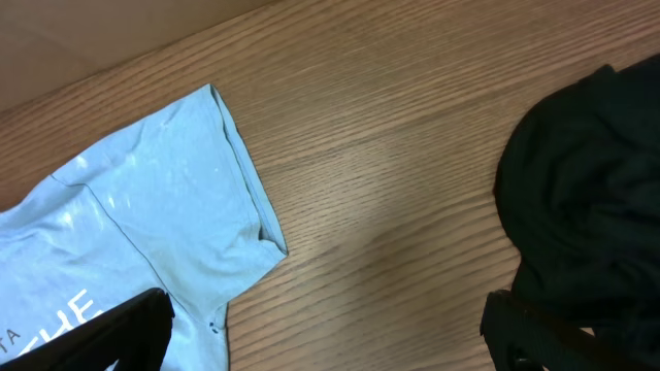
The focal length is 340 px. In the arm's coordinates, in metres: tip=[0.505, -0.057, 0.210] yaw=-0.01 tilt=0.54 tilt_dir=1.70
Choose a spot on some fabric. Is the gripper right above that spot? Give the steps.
Fabric: at (150, 215)
Spot straight below the gripper: (347, 246)
Offset right in the image ≈ -0.194 m
Offset up in the image ≈ 0.027 m
Image right, in the arm's axes = (cos(yaw), sin(yaw)) = (cos(-0.01), sin(-0.01)) = (1.000, -0.010)
Image up, in the arm's axes = (-sin(yaw), cos(yaw)) = (0.010, 1.000)
Move = offset right × image right + offset up × image up = -0.194 × (1.000, -0.010) + 0.027 × (0.010, 1.000) = (-0.194, 0.029) m
Goal = tip + move = (0.505, -0.057) + (-0.194, 0.029) = (0.311, -0.028) m
Length of the move = √((-0.194)² + 0.029²) = 0.196 m
Lined up (within 0.02 m)? 0.196 ≥ 0.02, so no
